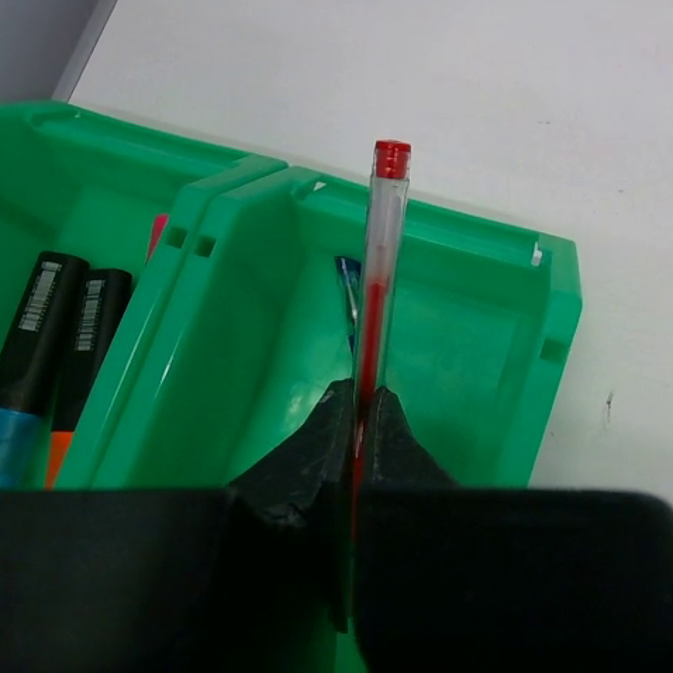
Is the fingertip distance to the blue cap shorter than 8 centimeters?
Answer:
no
